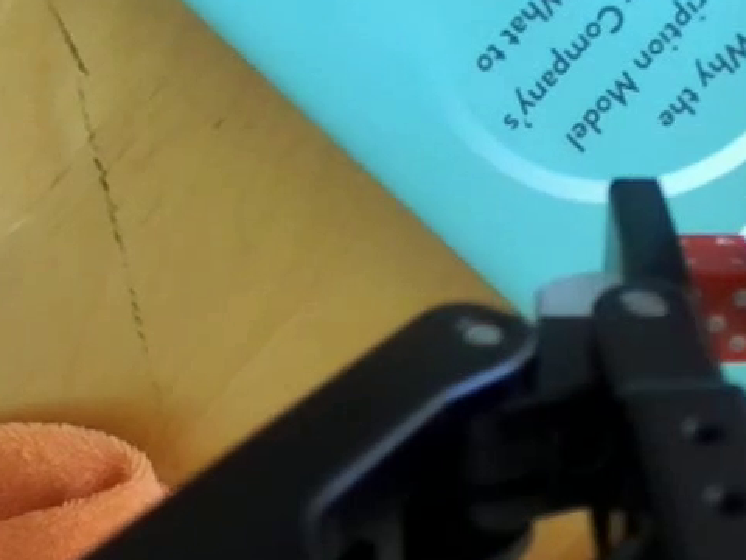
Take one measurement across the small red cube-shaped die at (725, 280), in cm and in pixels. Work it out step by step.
Actual size ~ 1.9 cm
Opposite edges: (716, 235), (742, 363)
Apparent size = sqrt((742 - 716)**2 + (363 - 235)**2) = 131 px
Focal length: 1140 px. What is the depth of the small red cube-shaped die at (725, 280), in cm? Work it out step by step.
Distance from the camera = focal length * actual size / apparent size = 1140 * 1.9 / 131 = 16.5 cm
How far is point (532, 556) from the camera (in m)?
0.38
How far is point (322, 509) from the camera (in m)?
0.09
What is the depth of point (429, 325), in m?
0.12
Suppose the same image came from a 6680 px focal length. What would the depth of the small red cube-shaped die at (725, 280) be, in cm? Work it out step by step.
Distance from the camera = focal length * actual size / apparent size = 6680 * 1.9 / 131 = 96.9 cm
